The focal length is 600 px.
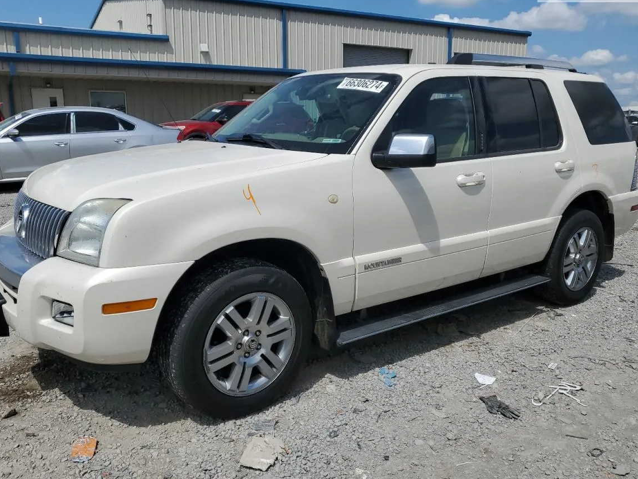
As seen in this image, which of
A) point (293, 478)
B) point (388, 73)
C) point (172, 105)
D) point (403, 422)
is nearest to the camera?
point (293, 478)

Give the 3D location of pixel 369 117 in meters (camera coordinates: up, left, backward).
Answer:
(0.74, -0.31, -3.67)

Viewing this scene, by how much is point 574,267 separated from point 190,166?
11.4 ft

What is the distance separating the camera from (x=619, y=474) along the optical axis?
2.88 m

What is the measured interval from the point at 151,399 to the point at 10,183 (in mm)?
11116

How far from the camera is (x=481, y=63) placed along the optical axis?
4.70 metres

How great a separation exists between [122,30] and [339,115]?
2354 centimetres

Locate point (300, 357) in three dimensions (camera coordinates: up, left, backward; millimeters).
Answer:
(-683, 108, -3455)

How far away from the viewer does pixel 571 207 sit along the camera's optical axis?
506 centimetres

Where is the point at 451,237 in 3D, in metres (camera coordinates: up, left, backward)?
(0.01, -0.88, -4.02)

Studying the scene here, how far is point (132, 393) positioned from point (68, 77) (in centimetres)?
1877

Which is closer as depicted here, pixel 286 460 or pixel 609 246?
pixel 286 460

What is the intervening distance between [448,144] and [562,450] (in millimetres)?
2009

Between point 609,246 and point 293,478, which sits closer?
point 293,478

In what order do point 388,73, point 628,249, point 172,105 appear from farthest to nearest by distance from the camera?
point 172,105 > point 628,249 > point 388,73

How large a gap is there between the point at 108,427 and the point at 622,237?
735 cm

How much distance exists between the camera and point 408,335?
4530mm

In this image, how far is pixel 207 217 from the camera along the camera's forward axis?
296 cm

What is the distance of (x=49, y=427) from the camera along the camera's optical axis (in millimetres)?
3158

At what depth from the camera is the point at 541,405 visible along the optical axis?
3540 mm

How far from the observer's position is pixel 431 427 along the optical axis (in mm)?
3264

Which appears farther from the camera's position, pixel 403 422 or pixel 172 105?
pixel 172 105

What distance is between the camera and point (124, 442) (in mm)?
3064
